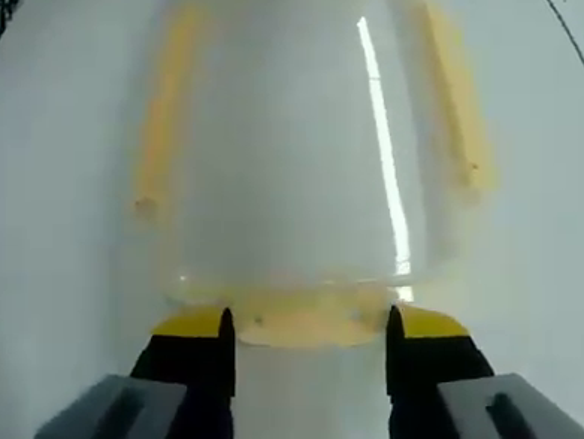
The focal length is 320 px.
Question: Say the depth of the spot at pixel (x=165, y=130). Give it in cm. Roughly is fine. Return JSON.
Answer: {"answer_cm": 15}

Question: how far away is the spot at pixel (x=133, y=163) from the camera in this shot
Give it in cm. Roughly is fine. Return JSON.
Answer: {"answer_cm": 15}

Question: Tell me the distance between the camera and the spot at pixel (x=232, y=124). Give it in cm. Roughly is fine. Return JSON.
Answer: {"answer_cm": 15}

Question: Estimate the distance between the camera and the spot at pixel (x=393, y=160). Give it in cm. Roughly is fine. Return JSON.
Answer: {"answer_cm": 14}

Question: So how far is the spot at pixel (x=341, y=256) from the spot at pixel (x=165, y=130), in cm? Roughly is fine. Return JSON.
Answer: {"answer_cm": 11}

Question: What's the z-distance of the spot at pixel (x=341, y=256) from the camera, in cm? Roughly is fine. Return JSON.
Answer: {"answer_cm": 13}

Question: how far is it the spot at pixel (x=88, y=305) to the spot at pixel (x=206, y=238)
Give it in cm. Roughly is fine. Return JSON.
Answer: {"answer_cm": 8}

